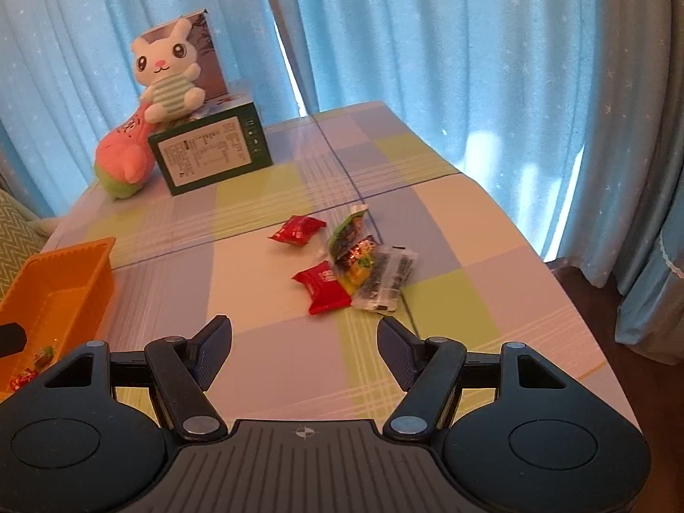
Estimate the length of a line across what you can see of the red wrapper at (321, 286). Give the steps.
Physical span ≈ 5.1 cm
Opposite edges: (312, 267), (332, 309)
Span in pixels = sqrt((332 - 312)^2 + (309 - 267)^2) = 47 px
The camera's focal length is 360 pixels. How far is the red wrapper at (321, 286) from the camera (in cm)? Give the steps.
Depth = focal length * physical span / span in pixels = 360 * 5.1 / 47 = 39.1 cm
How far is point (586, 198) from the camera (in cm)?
92.4
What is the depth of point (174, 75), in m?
0.552
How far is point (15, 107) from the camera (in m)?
0.973
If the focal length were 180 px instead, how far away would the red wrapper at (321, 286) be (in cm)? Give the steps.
Depth = focal length * physical span / span in pixels = 180 * 5.1 / 47 = 19.5 cm
